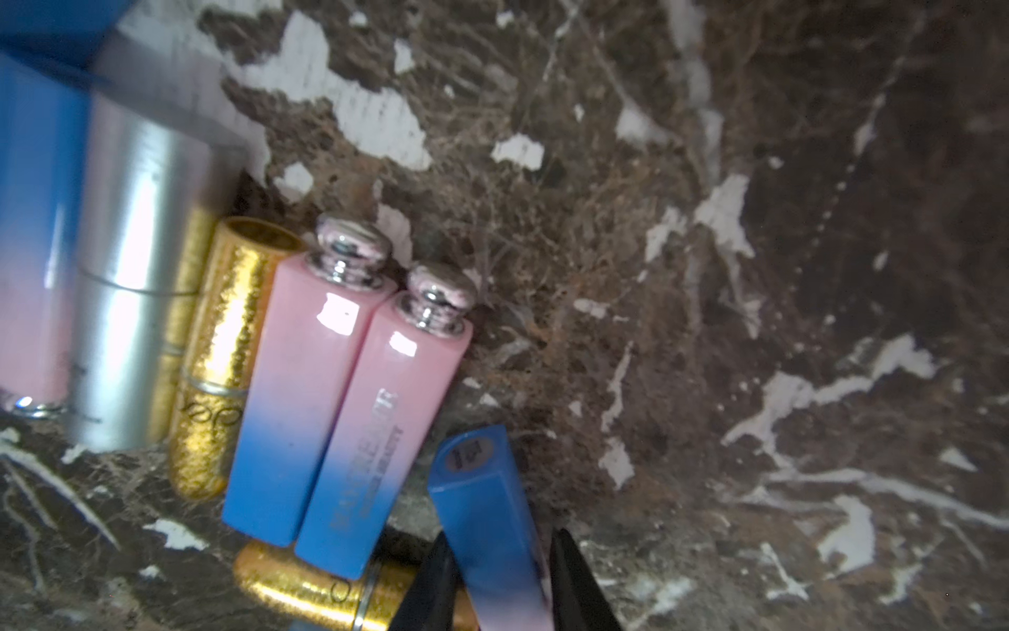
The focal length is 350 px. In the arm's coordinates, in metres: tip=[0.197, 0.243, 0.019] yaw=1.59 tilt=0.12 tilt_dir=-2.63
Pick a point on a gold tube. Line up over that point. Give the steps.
Gold tube: pixel (306, 589)
Spot straight below the gripper: (503, 518)
Error right in the picture ≈ -0.056 m
Error up in the picture ≈ -0.024 m
Picture right, in the arm's axes = (cos(yaw), sin(yaw)) = (cos(1.59), sin(1.59)) = (-0.019, 1.000)
Picture up, in the arm's axes = (-sin(yaw), cos(yaw)) = (-1.000, -0.019)
Move = error right × picture right + error up × picture up = -0.056 × (-0.019, 1.000) + (-0.024) × (-1.000, -0.019) = (0.025, -0.056) m
Goal = tip + move = (0.197, 0.243) + (0.025, -0.056) = (0.222, 0.187) m
Length of the move = √(0.025² + (-0.056)²) = 0.061 m
Lined up before moving (within 0.02 m)? 0.061 ≥ 0.02, so no
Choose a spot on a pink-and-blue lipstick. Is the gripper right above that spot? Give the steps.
Pink-and-blue lipstick: pixel (486, 508)
Spot straight below the gripper: (503, 518)
Error right in the picture ≈ -0.004 m
Error up in the picture ≈ 0.013 m
Picture right, in the arm's axes = (cos(yaw), sin(yaw)) = (cos(1.59), sin(1.59)) = (-0.019, 1.000)
Picture up, in the arm's axes = (-sin(yaw), cos(yaw)) = (-1.000, -0.019)
Move = error right × picture right + error up × picture up = -0.004 × (-0.019, 1.000) + 0.013 × (-1.000, -0.019) = (-0.013, -0.004) m
Goal = tip + move = (0.197, 0.243) + (-0.013, -0.004) = (0.184, 0.239) m
Length of the move = √((-0.013)² + (-0.004)²) = 0.014 m
Lined up (within 0.02 m)? 0.014 < 0.02, so yes
